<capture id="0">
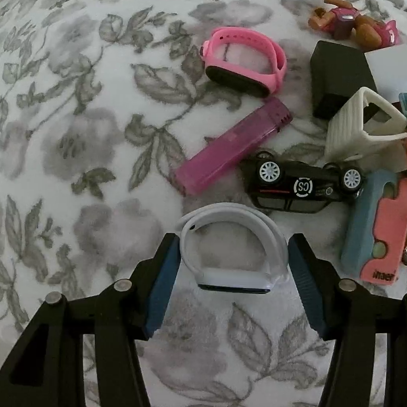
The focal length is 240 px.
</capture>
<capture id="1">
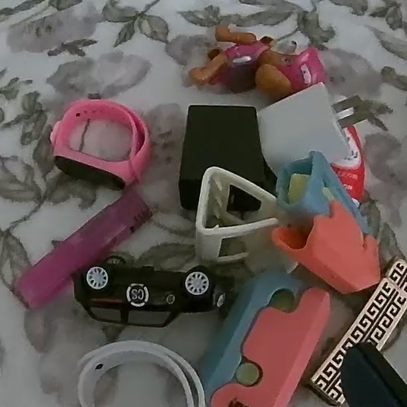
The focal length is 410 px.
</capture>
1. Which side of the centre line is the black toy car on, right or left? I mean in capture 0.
right
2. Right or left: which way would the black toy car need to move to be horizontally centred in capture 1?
right
